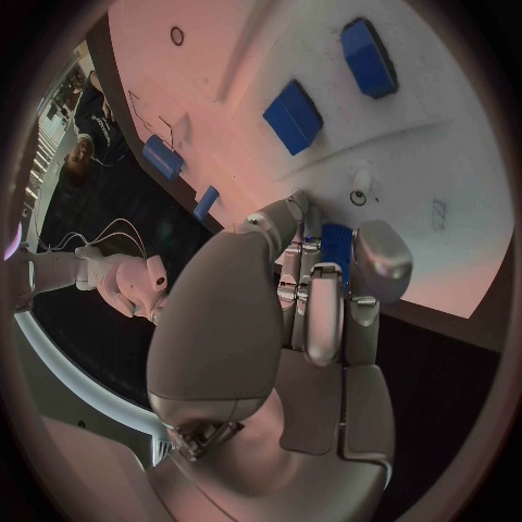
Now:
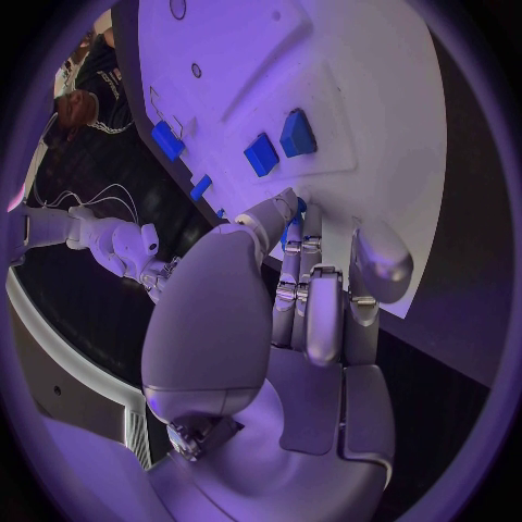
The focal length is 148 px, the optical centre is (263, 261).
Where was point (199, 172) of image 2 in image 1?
[202, 185]
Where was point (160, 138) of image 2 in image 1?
[153, 156]
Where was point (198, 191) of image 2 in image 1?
[202, 208]
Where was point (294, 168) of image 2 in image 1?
[351, 131]
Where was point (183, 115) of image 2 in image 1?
[170, 113]
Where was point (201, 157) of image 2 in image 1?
[202, 166]
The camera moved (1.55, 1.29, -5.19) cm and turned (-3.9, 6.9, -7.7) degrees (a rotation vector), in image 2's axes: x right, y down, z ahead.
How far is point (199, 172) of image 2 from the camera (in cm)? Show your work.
Same point in image 1: (202, 185)
Lens distortion: too large to triangulate
Depth by eye ≈ 22.5 cm
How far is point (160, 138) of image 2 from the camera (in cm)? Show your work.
Same point in image 1: (153, 156)
Lens distortion: too large to triangulate
Depth by eye ≈ 18.1 cm
